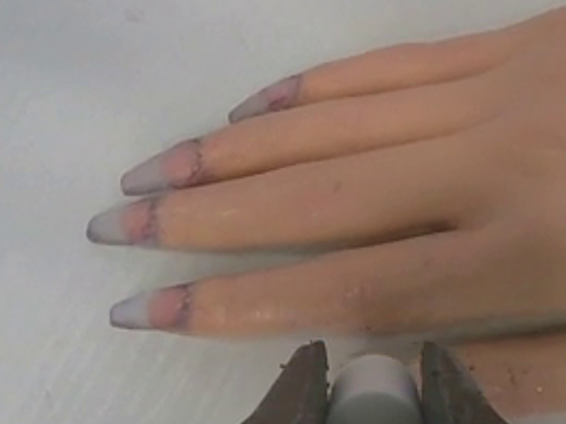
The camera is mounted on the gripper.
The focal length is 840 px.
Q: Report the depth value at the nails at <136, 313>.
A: approximately 0.189 meters
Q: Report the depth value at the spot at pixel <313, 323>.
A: approximately 0.172 meters
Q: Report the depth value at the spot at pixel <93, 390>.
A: approximately 0.198 meters
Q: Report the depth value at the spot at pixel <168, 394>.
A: approximately 0.193 meters
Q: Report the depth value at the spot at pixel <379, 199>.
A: approximately 0.170 meters
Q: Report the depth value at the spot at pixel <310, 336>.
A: approximately 0.188 meters
